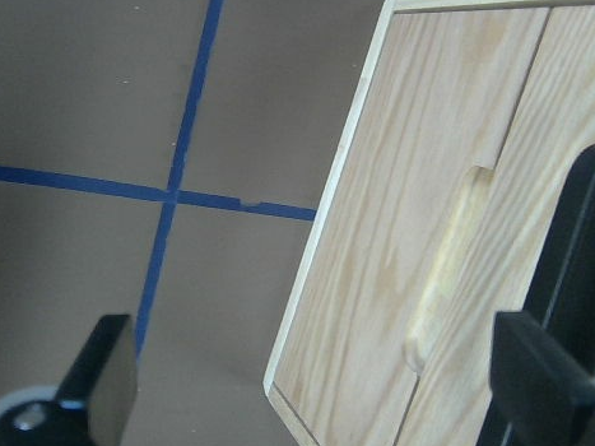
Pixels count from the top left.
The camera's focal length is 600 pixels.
Input: The elongated notch at pixel 466,209 is to the right of the end effector, true?
Output: Yes.
Input: how much further does the gripper need to advance to be level with the elongated notch at pixel 466,209
Output: Approx. 7.1 inches.
